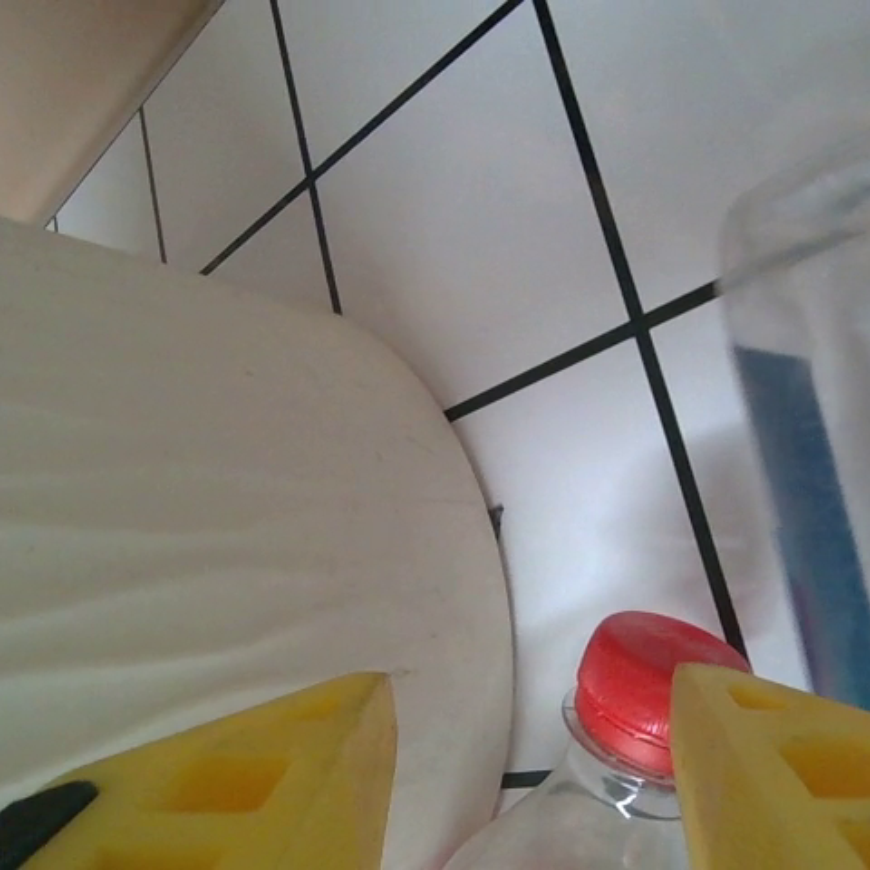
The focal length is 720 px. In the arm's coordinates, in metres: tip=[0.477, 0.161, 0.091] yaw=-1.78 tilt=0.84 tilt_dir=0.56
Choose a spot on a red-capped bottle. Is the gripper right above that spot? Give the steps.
Red-capped bottle: pixel (613, 725)
Where the gripper would land: (653, 662)
Error right in the picture ≈ -0.006 m
Error up in the picture ≈ -0.010 m
Picture right, in the arm's axes = (cos(yaw), sin(yaw)) = (cos(-1.78), sin(-1.78)) = (-0.208, -0.978)
Picture up, in the arm's axes = (-sin(yaw), cos(yaw)) = (0.978, -0.208)
Move = error right × picture right + error up × picture up = -0.006 × (-0.208, -0.978) + (-0.010) × (0.978, -0.208) = (-0.009, 0.008) m
Target = tip + move = (0.477, 0.161) + (-0.009, 0.008) = (0.468, 0.169) m
Distance to move = √((-0.009)² + 0.008²) = 0.012 m
Lined up (within 0.02 m)? 0.012 < 0.02, so yes
